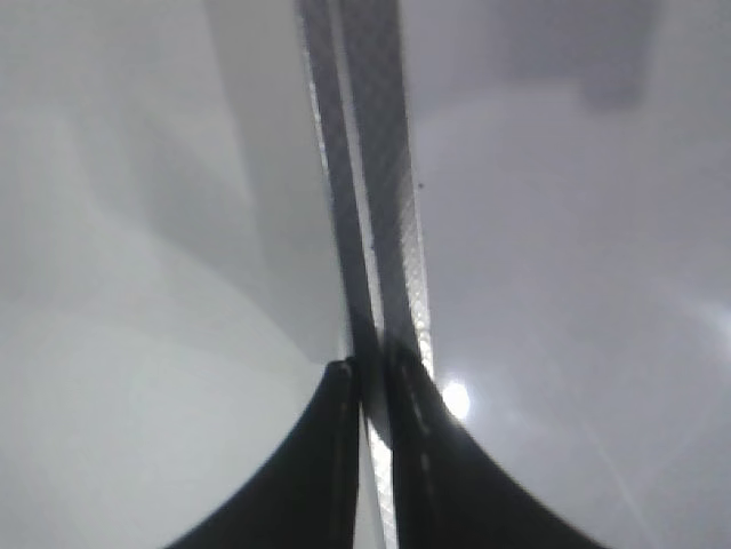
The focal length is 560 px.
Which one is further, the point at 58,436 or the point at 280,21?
the point at 58,436

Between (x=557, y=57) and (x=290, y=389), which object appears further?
(x=290, y=389)

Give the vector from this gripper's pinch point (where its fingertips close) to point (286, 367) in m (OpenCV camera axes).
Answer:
(-0.026, -0.002, 0.045)

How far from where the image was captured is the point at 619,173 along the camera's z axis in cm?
14.2

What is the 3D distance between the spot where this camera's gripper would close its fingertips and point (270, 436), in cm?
6.8

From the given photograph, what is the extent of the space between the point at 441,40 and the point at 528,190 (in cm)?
4.2

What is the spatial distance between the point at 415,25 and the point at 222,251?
2.91 inches

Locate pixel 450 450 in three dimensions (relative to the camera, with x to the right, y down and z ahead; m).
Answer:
(0.013, 0.029, 0.083)

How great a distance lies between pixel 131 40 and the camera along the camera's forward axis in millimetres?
128

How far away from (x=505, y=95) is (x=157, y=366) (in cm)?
12.0

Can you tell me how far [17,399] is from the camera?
0.538ft

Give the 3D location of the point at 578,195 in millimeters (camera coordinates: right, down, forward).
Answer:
(54, -15, 143)

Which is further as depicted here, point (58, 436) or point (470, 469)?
point (58, 436)

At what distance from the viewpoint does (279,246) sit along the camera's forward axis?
0.15m

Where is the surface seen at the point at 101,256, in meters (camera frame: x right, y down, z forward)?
(-0.069, 0.000, 0.148)

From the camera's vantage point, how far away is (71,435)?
170 mm

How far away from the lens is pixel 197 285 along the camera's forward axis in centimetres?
15.3

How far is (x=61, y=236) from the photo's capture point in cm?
14.5

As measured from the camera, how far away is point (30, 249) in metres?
0.15

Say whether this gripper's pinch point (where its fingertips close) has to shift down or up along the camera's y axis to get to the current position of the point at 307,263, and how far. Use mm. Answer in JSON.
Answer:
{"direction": "up", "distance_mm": 33}

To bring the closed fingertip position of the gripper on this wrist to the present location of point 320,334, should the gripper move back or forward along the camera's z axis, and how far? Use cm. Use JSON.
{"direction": "forward", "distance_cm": 4.2}

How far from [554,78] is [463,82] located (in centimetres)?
2.2

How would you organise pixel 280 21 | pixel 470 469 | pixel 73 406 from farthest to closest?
1. pixel 73 406
2. pixel 280 21
3. pixel 470 469

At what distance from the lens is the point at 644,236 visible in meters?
0.14

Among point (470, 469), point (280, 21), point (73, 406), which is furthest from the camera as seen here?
point (73, 406)

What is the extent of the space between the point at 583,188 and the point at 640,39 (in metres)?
0.04

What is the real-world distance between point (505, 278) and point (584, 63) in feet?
0.18
